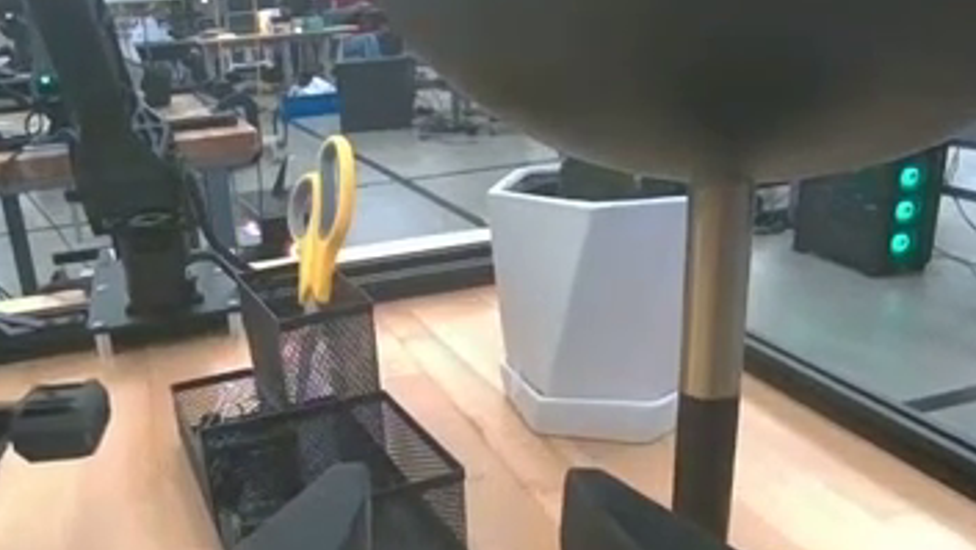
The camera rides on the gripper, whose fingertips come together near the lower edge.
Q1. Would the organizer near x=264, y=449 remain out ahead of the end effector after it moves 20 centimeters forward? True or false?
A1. True.

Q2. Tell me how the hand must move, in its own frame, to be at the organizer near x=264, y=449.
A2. Using the gripper's own axes, the move from the fingertips to the organizer near x=264, y=449 is 2.9 inches to the left, 5.6 inches down and 12.6 inches forward.

